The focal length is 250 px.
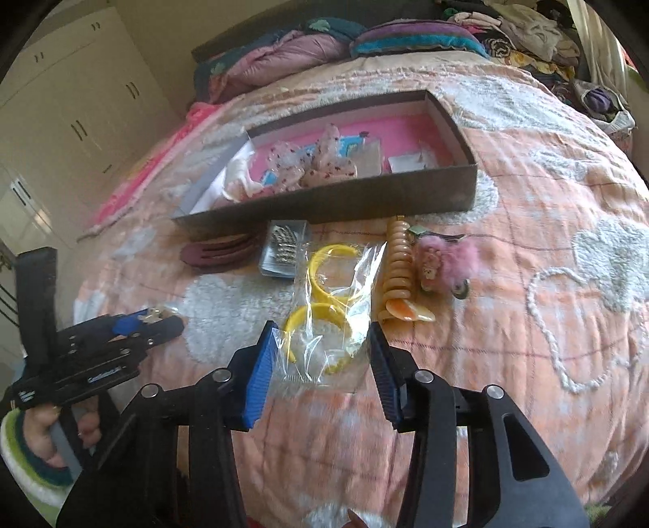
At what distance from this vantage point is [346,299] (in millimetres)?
126

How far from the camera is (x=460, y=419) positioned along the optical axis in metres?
0.060

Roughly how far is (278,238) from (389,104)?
0.877 ft

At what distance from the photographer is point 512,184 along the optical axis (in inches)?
6.46

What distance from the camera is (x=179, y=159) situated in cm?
59.7

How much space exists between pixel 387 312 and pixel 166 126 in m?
3.101

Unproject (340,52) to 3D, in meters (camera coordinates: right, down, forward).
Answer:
(0.094, -1.082, 0.913)

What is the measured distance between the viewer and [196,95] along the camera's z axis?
109.1cm

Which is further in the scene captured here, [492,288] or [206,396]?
[492,288]

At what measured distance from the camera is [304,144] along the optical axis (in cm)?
32.4

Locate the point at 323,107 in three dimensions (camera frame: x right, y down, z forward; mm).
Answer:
(2, -239, 322)

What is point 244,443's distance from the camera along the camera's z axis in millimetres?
125

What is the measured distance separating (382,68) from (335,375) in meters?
0.826

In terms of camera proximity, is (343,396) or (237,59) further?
(237,59)

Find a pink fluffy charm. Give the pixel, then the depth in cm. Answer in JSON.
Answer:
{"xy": [450, 264], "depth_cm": 12.4}

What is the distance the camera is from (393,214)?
18.5cm

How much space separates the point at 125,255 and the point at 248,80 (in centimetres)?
118.8

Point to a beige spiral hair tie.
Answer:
[399, 269]
